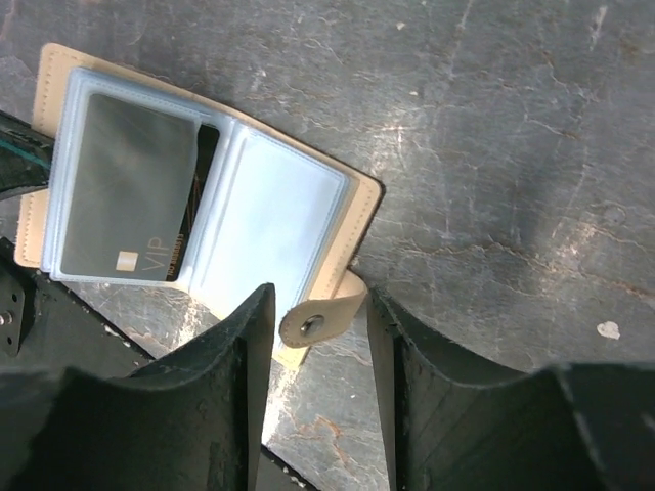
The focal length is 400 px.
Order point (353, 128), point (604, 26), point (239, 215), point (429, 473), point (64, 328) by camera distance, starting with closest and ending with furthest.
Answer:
point (429, 473) → point (604, 26) → point (353, 128) → point (239, 215) → point (64, 328)

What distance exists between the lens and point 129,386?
40 millimetres

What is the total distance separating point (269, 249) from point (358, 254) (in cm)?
4.3

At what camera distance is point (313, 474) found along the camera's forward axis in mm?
213

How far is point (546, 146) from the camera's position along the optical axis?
0.140 m

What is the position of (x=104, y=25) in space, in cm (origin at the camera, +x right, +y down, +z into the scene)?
(-12.1, -12.2, 21.8)

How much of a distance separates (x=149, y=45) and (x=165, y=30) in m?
0.013

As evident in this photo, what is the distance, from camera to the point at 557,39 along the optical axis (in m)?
0.133

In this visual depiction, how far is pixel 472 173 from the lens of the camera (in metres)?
0.152

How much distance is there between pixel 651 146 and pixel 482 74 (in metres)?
0.059

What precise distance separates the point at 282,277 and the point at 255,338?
0.089 metres

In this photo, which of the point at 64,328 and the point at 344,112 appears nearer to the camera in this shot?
the point at 344,112

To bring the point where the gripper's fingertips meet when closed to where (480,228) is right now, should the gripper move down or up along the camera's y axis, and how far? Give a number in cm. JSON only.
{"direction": "up", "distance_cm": 2.5}

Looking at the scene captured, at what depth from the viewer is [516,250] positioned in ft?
0.494

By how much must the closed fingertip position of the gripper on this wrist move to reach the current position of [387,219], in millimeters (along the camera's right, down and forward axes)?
(28, -29, 21)

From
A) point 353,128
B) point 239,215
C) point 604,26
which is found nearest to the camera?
point 604,26

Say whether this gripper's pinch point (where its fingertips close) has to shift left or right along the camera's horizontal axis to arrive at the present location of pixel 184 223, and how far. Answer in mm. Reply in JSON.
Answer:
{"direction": "left", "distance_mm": 68}

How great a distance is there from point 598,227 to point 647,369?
0.125 metres

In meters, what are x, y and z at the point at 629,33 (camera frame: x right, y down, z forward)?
(0.096, -0.067, 0.125)

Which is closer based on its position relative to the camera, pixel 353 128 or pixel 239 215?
pixel 353 128

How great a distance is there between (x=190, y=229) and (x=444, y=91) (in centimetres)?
13.4

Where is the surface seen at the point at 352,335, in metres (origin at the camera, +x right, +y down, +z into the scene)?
(0.013, 0.041, 0.187)

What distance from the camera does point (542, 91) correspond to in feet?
0.452

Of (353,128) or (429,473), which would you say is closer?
(429,473)

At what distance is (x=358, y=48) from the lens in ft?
0.531

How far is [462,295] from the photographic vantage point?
162mm

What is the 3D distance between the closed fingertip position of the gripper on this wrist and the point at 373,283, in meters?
0.037
